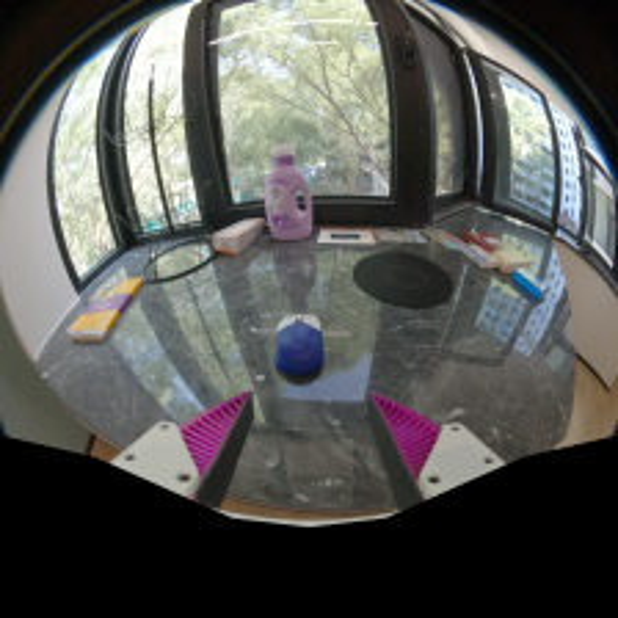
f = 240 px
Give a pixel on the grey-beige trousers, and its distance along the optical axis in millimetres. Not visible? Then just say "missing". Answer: missing
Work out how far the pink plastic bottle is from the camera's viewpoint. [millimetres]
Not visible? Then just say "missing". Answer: 574 mm or so.
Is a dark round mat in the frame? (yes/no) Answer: yes
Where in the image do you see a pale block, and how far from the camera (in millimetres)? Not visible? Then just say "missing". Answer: <238, 238>, 604 mm
